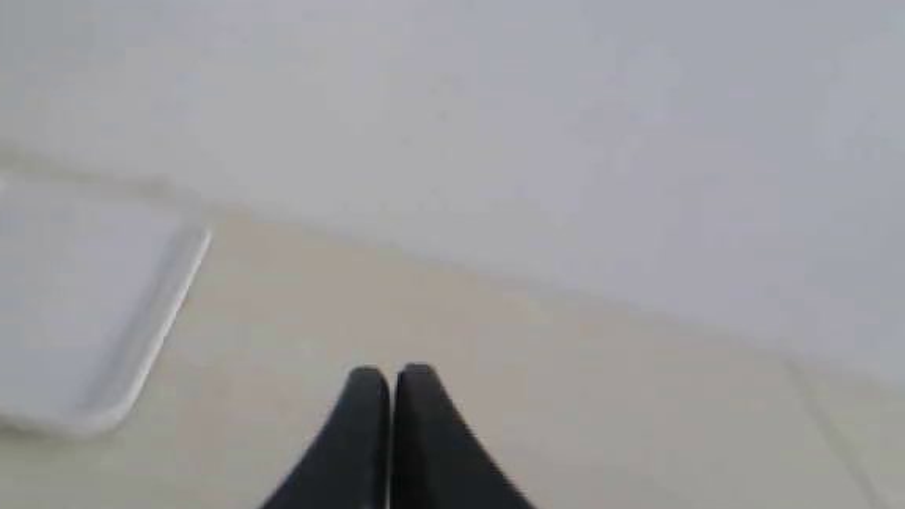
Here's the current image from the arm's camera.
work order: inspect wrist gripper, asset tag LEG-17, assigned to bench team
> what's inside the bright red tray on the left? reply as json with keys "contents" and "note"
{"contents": null, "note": "the tray on the left is whitish, not red, and the part in view looks empty"}
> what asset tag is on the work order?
the asset tag on the work order is LEG-17.
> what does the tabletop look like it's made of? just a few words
pale wood or wood-look laminate
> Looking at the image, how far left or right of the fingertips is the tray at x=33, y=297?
Left: 21.3 cm.
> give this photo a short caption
gripper over a mostly bare table
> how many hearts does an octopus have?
three hearts
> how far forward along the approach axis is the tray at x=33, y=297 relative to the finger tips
Roughly 31.9 cm.
